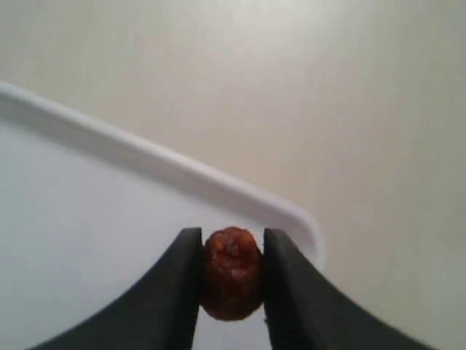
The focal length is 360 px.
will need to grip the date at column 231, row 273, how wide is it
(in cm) 2 centimetres
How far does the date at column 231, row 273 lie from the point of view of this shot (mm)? 103 millimetres
